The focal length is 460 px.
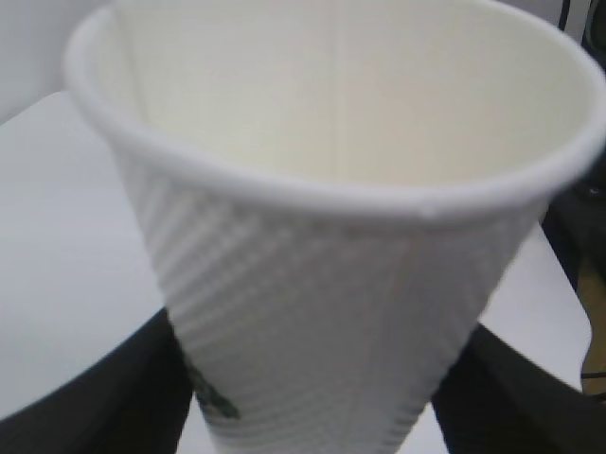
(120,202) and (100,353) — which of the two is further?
(120,202)

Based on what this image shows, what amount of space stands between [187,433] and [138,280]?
0.446 feet

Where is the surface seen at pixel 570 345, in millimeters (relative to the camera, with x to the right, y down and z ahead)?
(171, 86, 301)

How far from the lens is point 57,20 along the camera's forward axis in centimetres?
59.7

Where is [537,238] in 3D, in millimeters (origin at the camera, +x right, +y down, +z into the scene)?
(196, 23, 392)

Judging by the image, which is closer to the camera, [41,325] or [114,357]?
[114,357]

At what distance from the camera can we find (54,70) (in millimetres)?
622

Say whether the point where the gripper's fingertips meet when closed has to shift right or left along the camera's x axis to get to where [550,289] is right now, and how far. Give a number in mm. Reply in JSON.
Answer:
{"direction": "right", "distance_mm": 178}

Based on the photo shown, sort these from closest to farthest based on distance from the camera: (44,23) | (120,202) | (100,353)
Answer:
1. (100,353)
2. (120,202)
3. (44,23)

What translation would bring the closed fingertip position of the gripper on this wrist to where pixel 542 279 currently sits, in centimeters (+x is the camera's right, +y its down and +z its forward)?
(17.7, 1.9, 23.2)

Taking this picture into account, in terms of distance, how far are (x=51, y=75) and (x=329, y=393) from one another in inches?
26.58

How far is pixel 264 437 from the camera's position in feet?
0.299

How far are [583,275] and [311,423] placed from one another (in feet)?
1.128

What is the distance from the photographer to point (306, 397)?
78 millimetres

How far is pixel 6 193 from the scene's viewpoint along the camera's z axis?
0.459 metres

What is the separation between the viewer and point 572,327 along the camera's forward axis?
1.029 feet

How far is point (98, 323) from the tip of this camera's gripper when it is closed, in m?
0.249

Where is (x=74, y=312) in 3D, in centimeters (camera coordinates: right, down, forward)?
(-16.0, 7.1, 32.9)

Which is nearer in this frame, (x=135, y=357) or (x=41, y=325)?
(x=135, y=357)

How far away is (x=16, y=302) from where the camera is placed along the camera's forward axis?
339 mm

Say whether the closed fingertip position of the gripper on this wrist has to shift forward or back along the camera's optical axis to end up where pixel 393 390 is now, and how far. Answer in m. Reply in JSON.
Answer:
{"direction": "back", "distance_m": 0.041}

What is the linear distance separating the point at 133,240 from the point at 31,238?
8.8cm

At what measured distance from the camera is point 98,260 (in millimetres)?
374

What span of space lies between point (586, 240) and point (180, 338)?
1.176 ft

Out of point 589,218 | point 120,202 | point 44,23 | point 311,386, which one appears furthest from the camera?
point 44,23

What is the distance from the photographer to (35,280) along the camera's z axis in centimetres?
35.8
